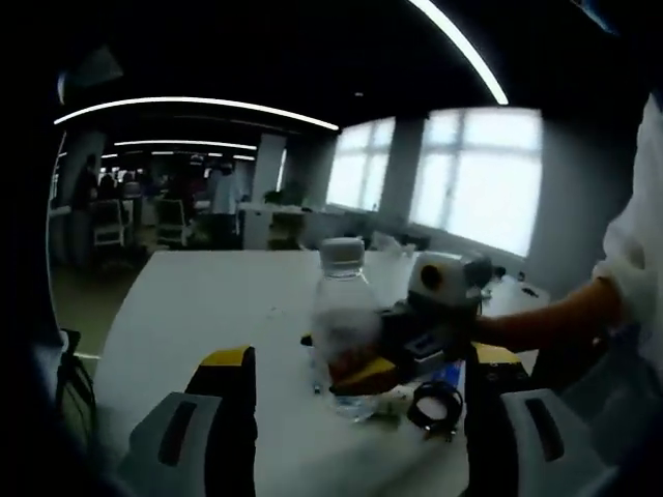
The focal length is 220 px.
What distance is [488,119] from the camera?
204.7 centimetres

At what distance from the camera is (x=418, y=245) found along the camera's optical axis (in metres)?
2.964

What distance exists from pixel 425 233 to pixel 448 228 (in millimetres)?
355

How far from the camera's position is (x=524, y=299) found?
3.396ft

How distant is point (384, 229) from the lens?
286.5cm

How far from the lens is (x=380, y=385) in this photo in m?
0.144

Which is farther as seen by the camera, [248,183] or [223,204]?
[248,183]

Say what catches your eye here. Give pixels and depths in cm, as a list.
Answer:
- bench (197, 311): 45.9 cm

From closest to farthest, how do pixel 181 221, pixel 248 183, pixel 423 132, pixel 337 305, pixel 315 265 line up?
1. pixel 337 305
2. pixel 315 265
3. pixel 181 221
4. pixel 423 132
5. pixel 248 183

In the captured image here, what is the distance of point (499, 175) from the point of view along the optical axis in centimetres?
205.5

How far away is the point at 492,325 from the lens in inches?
8.38

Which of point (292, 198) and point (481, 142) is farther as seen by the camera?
point (292, 198)

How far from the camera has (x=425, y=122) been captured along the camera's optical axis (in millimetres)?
2831

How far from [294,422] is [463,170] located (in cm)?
298.1

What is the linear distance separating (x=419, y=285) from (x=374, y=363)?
0.104 meters

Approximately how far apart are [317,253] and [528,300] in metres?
1.336

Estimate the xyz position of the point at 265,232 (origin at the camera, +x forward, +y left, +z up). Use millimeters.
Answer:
(3099, 1322, 348)

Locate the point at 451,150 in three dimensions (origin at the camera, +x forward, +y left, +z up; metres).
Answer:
(2.550, -1.328, 1.435)
